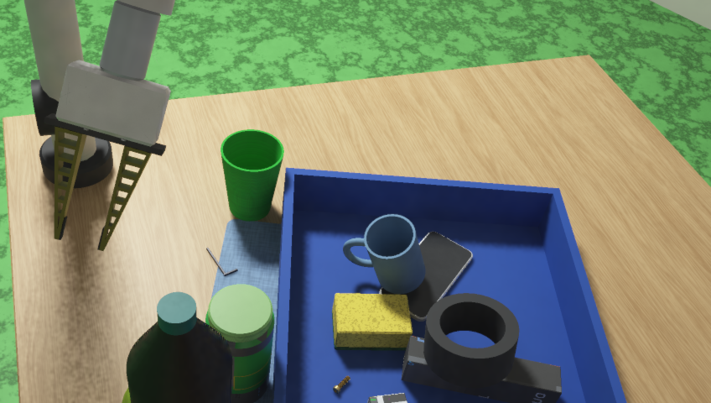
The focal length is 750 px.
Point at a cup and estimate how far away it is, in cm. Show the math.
Pixel: (250, 184)
Endpoints: (236, 217), (257, 130)
Apparent span = sqrt((257 - 236)^2 + (217 - 130)^2) = 89 px
Real span ≈ 12.6 cm
Depth = focal length * real span / apparent span = 750 * 12.6 / 89 = 106.2 cm
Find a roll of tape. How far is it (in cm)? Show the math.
Pixel: (466, 359)
Endpoints: (425, 331), (516, 349)
Apparent span = sqrt((516 - 425)^2 + (349 - 331)^2) = 93 px
Real span ≈ 10.3 cm
Depth = focal length * real span / apparent span = 750 * 10.3 / 93 = 83.1 cm
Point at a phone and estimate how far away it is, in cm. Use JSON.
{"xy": [438, 273], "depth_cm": 103.6}
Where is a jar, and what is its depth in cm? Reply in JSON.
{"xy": [245, 337], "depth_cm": 76.8}
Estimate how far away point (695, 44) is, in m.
2.97
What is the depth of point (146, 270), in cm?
98.7
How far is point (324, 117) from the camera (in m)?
1.26
